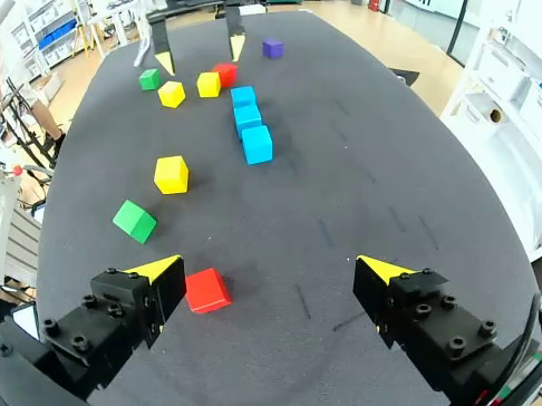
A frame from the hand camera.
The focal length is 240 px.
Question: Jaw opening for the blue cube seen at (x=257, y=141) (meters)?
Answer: That'd be about 0.031 meters.

